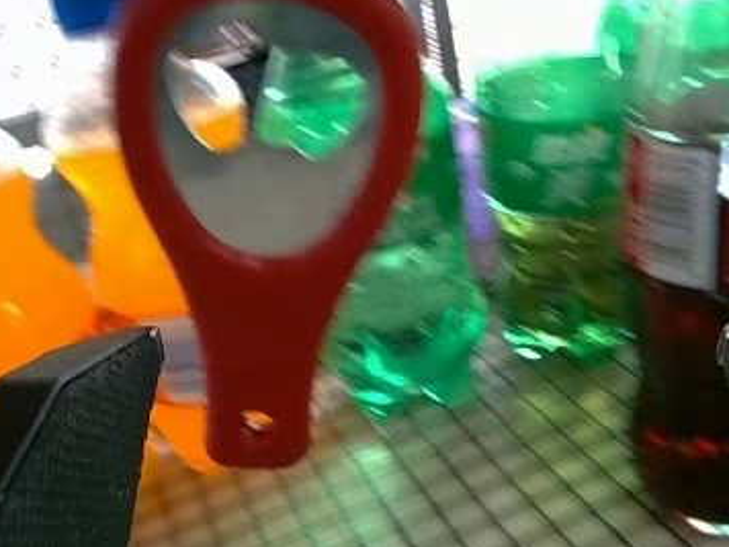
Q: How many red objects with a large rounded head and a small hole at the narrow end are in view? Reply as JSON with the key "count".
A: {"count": 1}
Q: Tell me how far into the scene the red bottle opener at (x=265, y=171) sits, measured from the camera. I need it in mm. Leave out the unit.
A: 156
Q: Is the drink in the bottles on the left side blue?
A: No, it's orange.
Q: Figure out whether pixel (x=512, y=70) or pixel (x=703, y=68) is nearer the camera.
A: pixel (x=703, y=68)
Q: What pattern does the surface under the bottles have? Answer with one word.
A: Grid
